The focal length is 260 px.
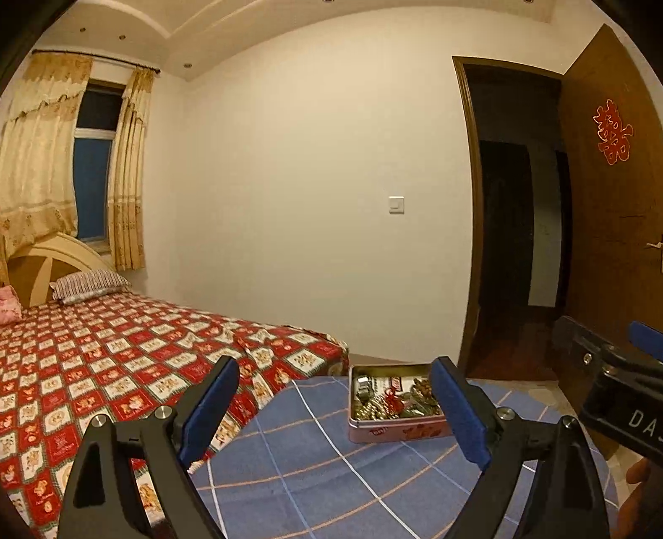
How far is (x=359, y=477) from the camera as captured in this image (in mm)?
247

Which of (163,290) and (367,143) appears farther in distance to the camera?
(163,290)

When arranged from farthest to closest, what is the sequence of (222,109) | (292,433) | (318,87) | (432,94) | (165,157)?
(165,157)
(222,109)
(318,87)
(432,94)
(292,433)

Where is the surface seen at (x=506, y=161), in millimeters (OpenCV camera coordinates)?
(2056, -1322, 2348)

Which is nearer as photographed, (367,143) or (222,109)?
(367,143)

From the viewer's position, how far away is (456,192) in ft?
4.158

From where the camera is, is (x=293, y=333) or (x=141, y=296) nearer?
(x=293, y=333)

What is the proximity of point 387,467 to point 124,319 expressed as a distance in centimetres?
110.4

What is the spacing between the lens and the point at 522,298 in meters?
2.479

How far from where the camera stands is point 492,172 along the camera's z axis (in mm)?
2450

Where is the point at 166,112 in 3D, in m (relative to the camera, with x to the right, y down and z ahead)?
(-1.609, -1.582, 1.805)

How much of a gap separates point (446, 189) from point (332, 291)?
926 mm

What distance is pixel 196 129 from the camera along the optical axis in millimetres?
1918

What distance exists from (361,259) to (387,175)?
1.712ft

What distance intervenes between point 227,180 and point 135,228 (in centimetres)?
88.0

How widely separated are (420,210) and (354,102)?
2.681 ft

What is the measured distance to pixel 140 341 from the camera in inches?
25.10

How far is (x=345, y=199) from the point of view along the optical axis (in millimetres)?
1515

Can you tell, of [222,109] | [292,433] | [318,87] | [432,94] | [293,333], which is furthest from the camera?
[222,109]

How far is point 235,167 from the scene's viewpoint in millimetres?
1794

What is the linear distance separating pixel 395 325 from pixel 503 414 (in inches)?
59.00

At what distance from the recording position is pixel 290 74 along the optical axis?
4.987ft

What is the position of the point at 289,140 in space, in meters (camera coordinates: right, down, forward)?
(-0.284, -0.883, 1.599)
